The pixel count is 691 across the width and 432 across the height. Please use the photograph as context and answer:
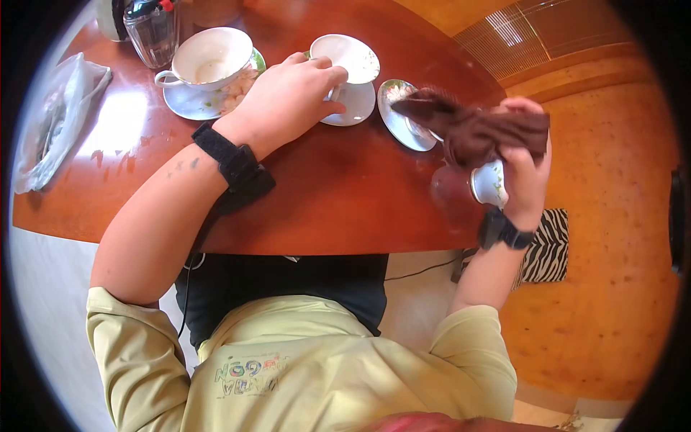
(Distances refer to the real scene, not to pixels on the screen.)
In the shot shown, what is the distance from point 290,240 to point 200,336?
0.29 meters

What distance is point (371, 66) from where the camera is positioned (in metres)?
0.27

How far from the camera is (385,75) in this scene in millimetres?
388

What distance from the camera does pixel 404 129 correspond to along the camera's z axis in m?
0.36

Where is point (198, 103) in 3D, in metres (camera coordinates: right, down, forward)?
(-0.196, -0.155, 0.210)

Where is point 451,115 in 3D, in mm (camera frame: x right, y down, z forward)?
(115, -117, 206)

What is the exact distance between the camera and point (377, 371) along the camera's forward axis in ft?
0.70

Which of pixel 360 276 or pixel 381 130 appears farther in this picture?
pixel 360 276

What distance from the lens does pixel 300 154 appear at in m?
0.29

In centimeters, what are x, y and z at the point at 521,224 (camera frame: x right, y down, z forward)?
(23.8, 0.4, 23.5)

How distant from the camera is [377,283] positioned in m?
0.58

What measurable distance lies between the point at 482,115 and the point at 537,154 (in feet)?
0.25

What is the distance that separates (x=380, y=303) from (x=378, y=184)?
14.13 inches

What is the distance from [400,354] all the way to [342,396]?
5.19 inches

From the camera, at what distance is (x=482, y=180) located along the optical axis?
0.43m

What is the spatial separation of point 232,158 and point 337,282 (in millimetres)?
383

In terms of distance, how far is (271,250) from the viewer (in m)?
0.26

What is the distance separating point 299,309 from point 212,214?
21.4 cm

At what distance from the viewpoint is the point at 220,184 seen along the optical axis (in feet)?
0.57
